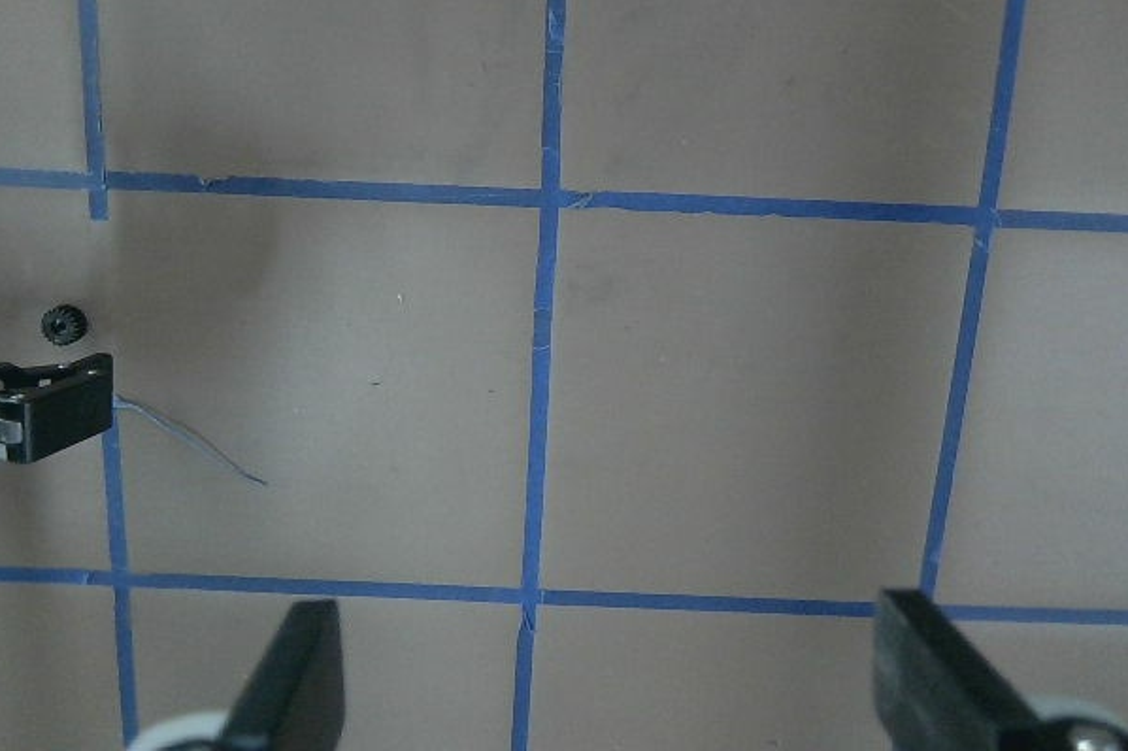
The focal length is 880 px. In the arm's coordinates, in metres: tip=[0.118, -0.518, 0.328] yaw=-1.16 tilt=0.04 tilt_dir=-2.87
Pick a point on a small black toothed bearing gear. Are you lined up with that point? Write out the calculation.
Small black toothed bearing gear: pixel (63, 325)
Going straight down, the gripper lands at: (563, 313)
Error right in the image ≈ -0.279 m
Error up in the image ≈ 0.000 m
Image right, in the arm's axes = (cos(yaw), sin(yaw)) = (cos(-1.16), sin(-1.16)) = (0.399, -0.917)
Image up, in the arm's axes = (-sin(yaw), cos(yaw)) = (0.917, 0.399)
Move = error right · image right + error up · image up = -0.279 · (0.399, -0.917) + 0.000 · (0.917, 0.399) = (-0.111, 0.256) m
Goal = tip + move = (0.118, -0.518) + (-0.111, 0.256) = (0.007, -0.262) m
Distance to move = √((-0.111)² + 0.256²) = 0.279 m
Lined up (within 0.02 m)? 0.279 ≥ 0.02, so no
